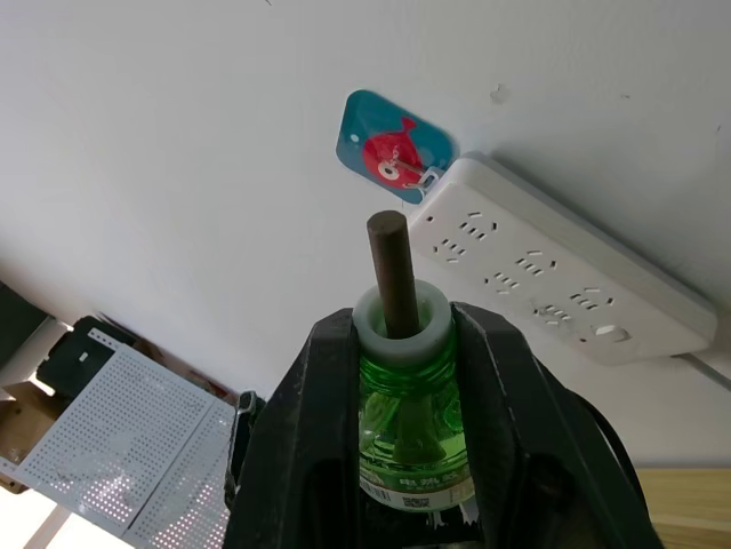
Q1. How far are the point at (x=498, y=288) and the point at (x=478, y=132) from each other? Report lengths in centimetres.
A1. 9.2 cm.

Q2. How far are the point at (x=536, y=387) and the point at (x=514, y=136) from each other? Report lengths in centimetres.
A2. 15.3 cm.

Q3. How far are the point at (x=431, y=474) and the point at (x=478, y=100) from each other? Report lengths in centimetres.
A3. 14.9 cm.

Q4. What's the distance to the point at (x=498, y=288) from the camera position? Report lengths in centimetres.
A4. 25.1 cm.

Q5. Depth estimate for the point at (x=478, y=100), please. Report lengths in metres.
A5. 0.186 m.

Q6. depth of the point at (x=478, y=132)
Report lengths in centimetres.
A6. 20.0 cm.

